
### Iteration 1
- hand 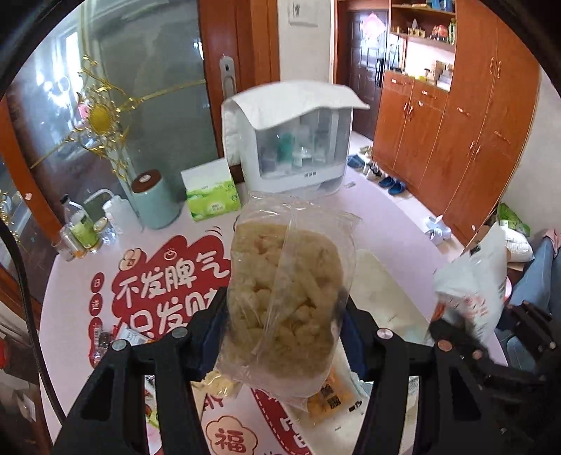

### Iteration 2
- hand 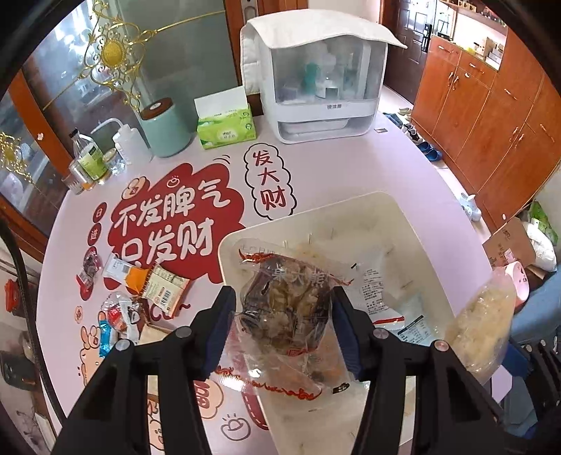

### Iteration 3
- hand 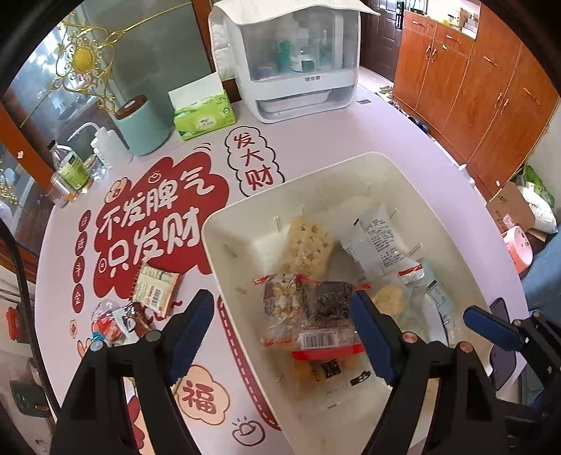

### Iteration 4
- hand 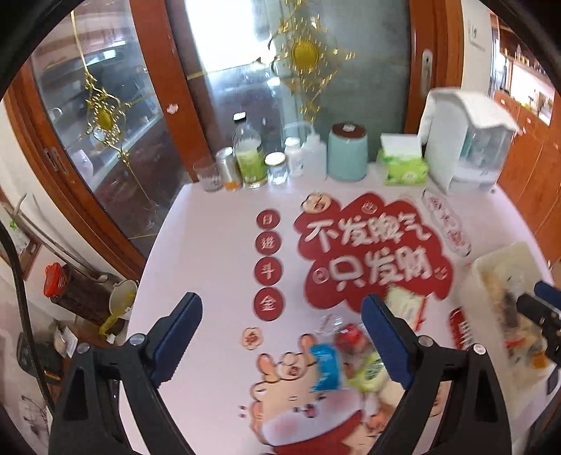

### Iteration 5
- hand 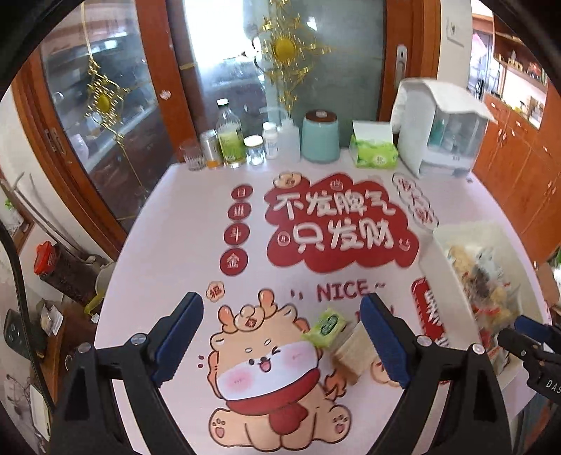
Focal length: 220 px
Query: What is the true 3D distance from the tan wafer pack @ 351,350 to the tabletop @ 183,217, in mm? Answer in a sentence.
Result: My estimate is 456 mm.
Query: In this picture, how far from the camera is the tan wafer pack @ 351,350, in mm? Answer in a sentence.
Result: I'd say 269 mm.
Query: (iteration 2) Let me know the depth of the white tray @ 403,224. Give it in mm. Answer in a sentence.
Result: The camera is 256 mm from the white tray @ 403,224.
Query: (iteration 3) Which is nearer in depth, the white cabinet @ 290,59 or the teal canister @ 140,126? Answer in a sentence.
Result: The white cabinet is nearer.
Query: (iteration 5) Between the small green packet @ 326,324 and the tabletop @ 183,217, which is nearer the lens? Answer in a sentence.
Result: The small green packet is nearer the lens.
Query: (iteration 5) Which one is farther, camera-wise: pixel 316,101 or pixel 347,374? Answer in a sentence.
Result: It would be pixel 316,101.
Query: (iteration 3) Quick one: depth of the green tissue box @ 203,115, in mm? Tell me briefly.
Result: Estimated at 390 mm.
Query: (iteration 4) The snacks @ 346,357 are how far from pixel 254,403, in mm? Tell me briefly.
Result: Just about 160 mm.
